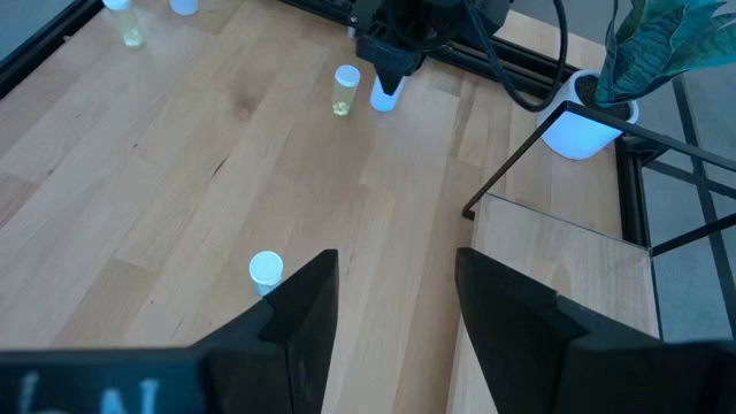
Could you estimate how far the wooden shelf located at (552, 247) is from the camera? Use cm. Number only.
37.8
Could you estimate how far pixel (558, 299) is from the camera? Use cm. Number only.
7.1
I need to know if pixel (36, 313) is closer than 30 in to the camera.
Yes
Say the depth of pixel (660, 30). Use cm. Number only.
33.9
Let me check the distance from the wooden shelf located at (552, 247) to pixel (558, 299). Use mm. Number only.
344
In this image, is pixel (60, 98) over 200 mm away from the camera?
Yes
